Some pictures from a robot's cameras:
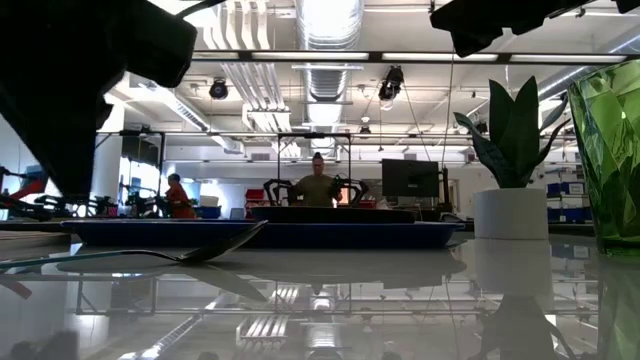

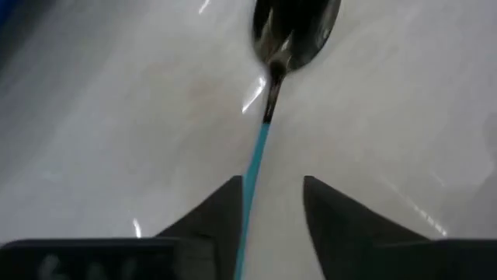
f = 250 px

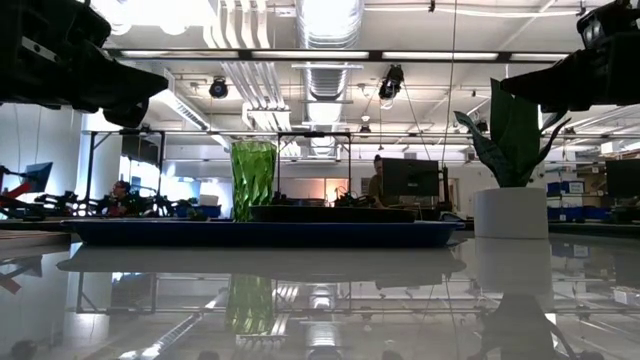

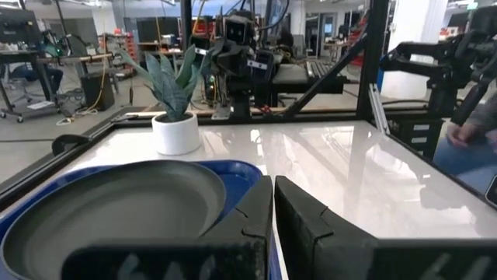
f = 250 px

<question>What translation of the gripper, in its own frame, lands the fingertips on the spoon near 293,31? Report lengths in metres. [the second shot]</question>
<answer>0.014 m to the right, 0.066 m up and 0.055 m forward</answer>
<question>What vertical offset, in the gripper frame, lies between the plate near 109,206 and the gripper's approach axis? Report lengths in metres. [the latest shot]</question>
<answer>0.164 m down</answer>
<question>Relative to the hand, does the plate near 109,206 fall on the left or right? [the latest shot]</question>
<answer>left</answer>
